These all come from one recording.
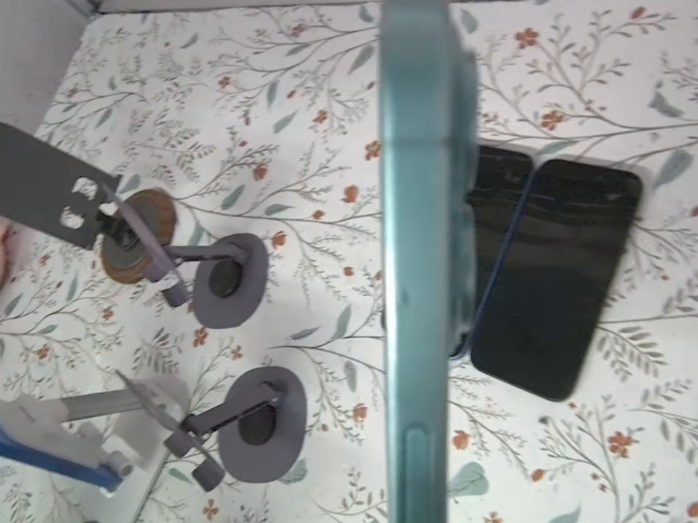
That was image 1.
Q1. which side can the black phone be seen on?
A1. right

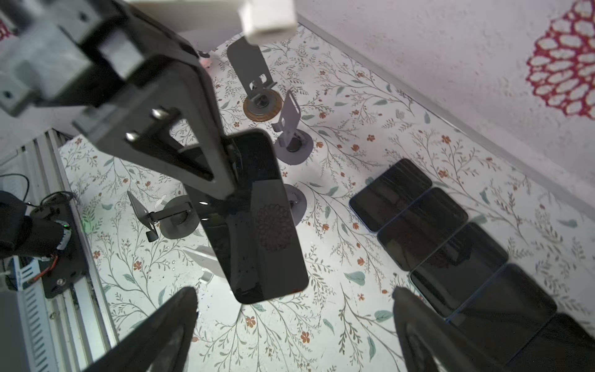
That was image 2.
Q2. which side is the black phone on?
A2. right

